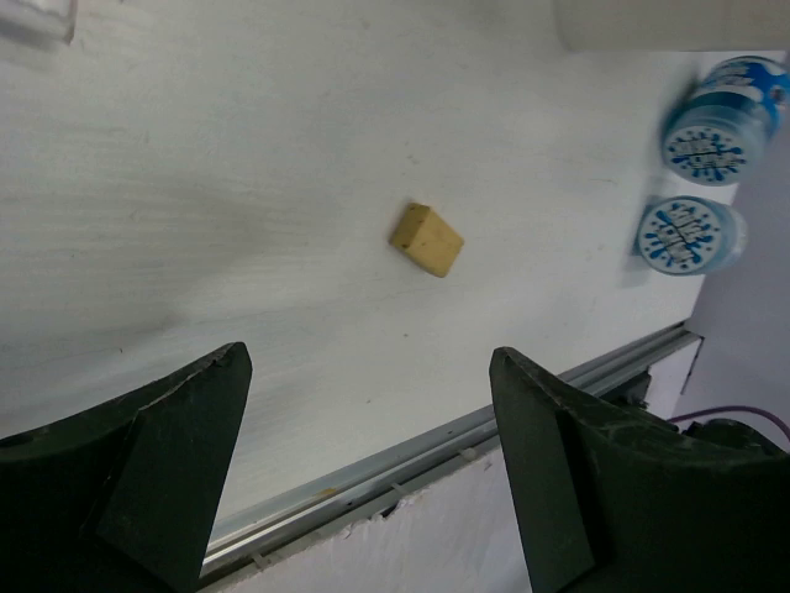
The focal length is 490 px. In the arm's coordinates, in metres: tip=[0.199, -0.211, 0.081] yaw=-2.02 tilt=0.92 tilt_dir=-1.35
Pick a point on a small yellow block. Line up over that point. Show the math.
Small yellow block: at (424, 235)
Where the gripper would land: (270, 309)
Offset right in the picture ≈ 0.070 m
Offset up in the picture ≈ 0.019 m
Picture right, in the arm's axes = (cos(yaw), sin(yaw)) = (cos(-2.02), sin(-2.02)) = (-0.434, -0.901)
Picture up, in the arm's axes = (-sin(yaw), cos(yaw)) = (0.901, -0.434)
Move = offset right · picture right + offset up · picture up = 0.070 · (-0.434, -0.901) + 0.019 · (0.901, -0.434) = (-0.013, -0.071) m
Goal = tip + move = (0.199, -0.211) + (-0.013, -0.071) = (0.186, -0.282) m
Distance to move = √((-0.013)² + (-0.071)²) = 0.072 m
Lined up already (within 0.02 m)? 0.072 ≥ 0.02, so no
